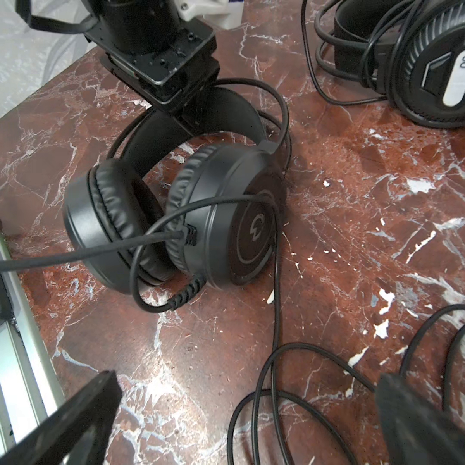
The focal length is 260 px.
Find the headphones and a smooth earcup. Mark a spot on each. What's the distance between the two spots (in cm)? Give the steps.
Headphones: at (112, 209), depth ≈ 16.8 cm
Smooth earcup: at (187, 176), depth ≈ 16.6 cm
Offset across the image ≈ 5.2 cm
Depth offset = 16.8 - 16.6 = 0.2 cm
Total distance = sqrt(offset across the image^2 + depth offset^2) = sqrt(5.2^2 + 0.2^2) = 5.2 cm
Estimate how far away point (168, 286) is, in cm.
24.2
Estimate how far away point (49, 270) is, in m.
0.28
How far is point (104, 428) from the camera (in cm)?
8.5
